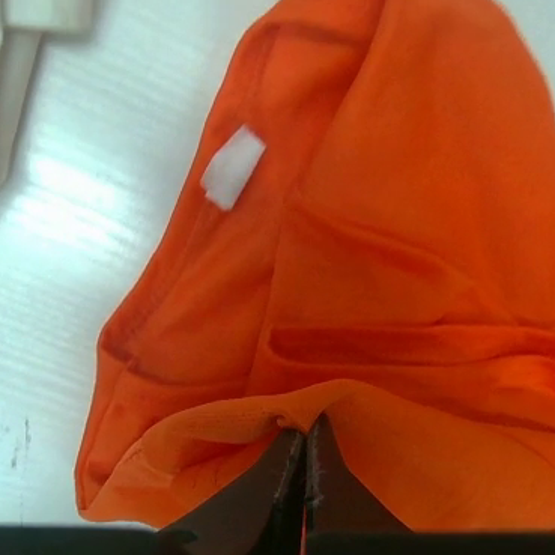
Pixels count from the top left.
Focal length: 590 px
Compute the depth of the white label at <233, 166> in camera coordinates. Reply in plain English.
It's roughly 20.6 centimeters from the lens.
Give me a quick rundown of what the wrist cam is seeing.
A crumpled orange cloth, possibly a garment, lies on a pale surface and fills most of the view. The dark gripper at the bottom seems to be pinching a fold of it. Part of a whitish object shows in the top-left corner, and there is a bright glare patch on the surface at left.
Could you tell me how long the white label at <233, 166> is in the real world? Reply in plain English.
Approximately 2.8 centimeters.
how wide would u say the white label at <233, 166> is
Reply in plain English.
About 1.4 centimeters.
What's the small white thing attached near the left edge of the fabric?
A fabric tag or label
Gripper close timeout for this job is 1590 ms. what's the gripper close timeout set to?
1590 ms
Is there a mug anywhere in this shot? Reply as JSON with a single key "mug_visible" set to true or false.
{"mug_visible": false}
